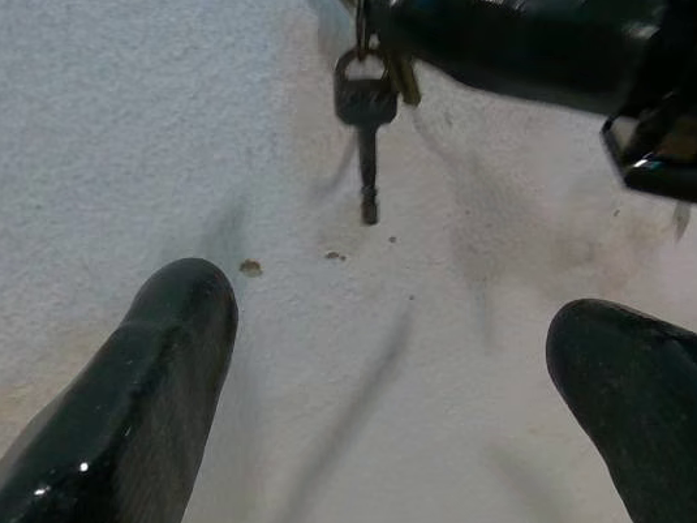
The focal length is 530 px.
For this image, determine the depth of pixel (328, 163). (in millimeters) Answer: 205 mm
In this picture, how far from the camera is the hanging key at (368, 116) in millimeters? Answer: 163 mm
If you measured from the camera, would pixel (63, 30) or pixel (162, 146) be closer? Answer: pixel (63, 30)
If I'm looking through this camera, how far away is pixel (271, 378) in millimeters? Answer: 231 mm
